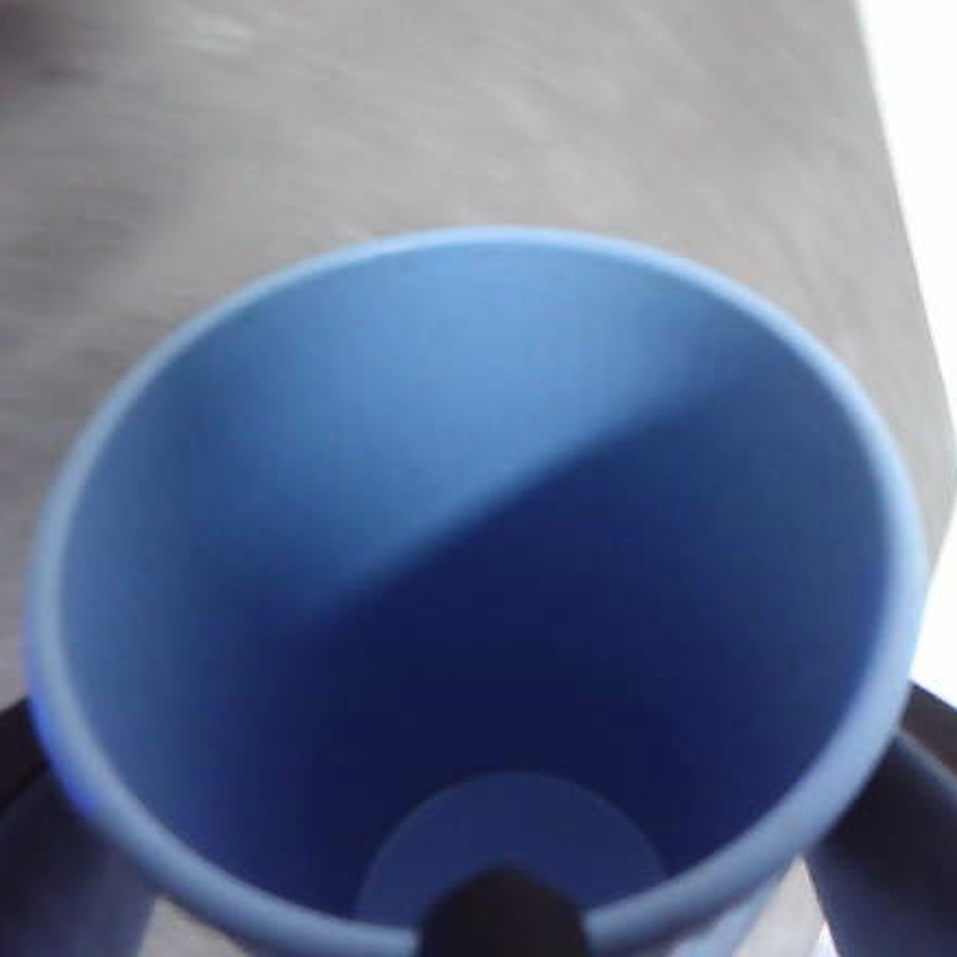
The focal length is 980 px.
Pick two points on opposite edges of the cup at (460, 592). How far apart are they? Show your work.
Physical size ≈ 6.8 cm
Endpoints: (31, 592), (923, 592)
Size in the image = 923 - 31 = 892 px
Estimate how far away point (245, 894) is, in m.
0.053
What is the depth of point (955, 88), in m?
0.641
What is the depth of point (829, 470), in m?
0.090
